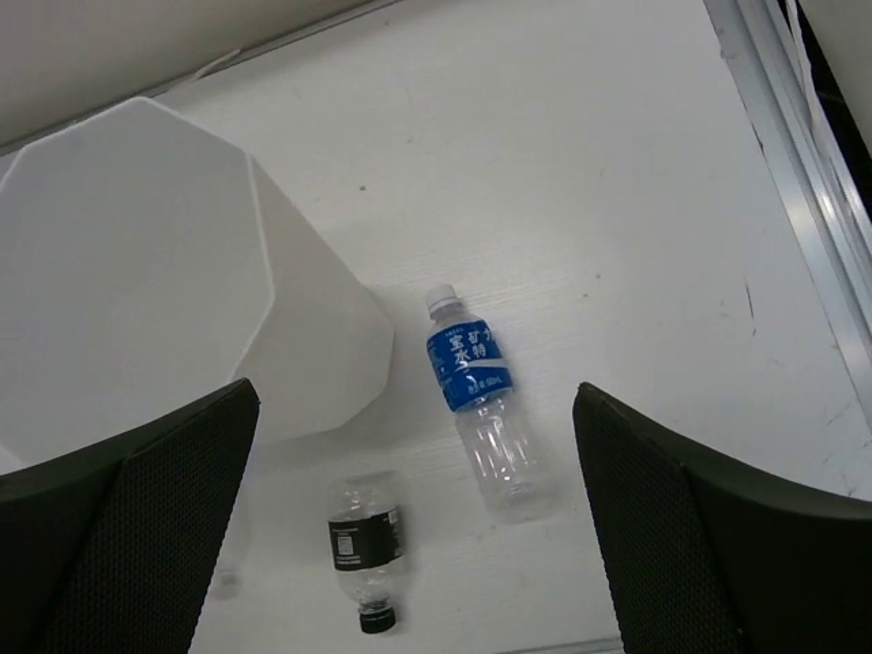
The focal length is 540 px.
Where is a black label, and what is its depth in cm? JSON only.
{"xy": [364, 544], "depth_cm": 46.4}
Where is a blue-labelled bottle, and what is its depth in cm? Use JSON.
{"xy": [473, 375], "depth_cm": 46.4}
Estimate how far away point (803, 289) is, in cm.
46.6
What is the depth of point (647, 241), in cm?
50.5
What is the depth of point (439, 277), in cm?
54.9
